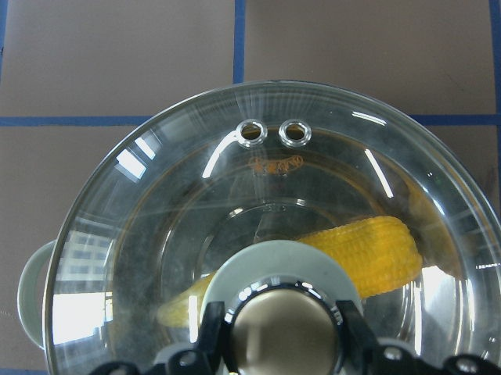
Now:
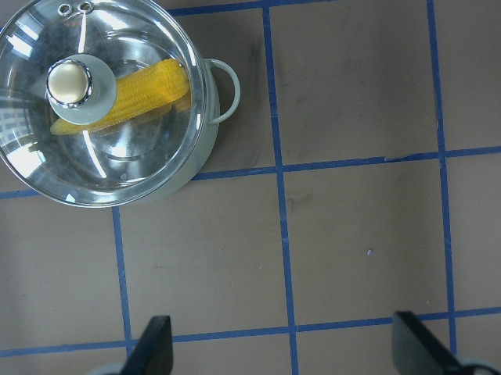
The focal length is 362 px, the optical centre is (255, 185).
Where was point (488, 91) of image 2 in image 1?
out of view
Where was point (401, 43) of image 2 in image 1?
out of view
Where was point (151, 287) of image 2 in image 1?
out of view
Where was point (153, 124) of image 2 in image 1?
hidden
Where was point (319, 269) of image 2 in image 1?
out of view
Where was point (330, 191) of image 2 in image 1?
out of view
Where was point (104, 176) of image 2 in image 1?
out of view
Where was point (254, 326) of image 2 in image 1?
out of view
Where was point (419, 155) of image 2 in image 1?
out of view
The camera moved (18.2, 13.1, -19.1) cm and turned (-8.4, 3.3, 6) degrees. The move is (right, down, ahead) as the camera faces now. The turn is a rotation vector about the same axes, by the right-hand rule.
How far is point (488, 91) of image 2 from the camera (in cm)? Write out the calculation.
Match in image 1: out of view, so can't triangulate
Estimated depth ≈ 52.0 cm
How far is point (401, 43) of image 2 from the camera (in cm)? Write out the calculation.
Match in image 1: out of view, so can't triangulate
Estimated depth ≈ 51.7 cm
